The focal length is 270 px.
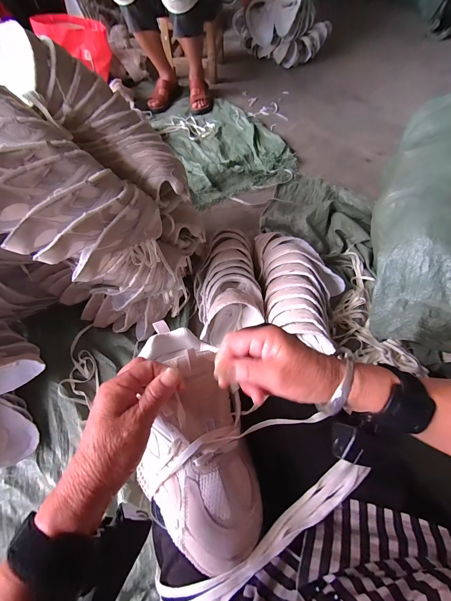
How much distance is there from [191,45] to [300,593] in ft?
5.54

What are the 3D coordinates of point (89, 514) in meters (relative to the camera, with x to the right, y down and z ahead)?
(-0.098, 0.155, 0.194)

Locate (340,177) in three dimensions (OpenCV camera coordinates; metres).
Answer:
(0.505, -0.541, 1.178)

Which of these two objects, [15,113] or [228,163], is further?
[228,163]

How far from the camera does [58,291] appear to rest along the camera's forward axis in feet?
2.47

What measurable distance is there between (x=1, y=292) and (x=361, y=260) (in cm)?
106.7

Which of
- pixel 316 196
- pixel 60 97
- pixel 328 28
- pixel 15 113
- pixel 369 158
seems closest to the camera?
pixel 15 113

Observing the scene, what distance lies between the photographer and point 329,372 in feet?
0.77

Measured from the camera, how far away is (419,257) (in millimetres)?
570

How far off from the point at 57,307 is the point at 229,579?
782mm

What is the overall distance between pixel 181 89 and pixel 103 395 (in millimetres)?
1760

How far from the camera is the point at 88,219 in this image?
462 mm

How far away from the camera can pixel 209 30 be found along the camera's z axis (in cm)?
131.1

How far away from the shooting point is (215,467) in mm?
283

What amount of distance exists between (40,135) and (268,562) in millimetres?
656

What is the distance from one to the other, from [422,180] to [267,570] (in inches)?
31.39

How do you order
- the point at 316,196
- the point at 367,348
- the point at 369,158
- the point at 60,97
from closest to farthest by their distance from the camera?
the point at 60,97, the point at 367,348, the point at 316,196, the point at 369,158

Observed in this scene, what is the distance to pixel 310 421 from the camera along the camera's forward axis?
1.009 feet

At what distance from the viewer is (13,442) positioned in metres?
0.64

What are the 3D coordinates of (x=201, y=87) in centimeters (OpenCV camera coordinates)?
(-12.2, -109.0, 137.2)

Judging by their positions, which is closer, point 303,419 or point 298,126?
point 303,419

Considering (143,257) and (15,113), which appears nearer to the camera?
(15,113)

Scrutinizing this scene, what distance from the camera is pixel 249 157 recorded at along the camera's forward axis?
3.893 feet
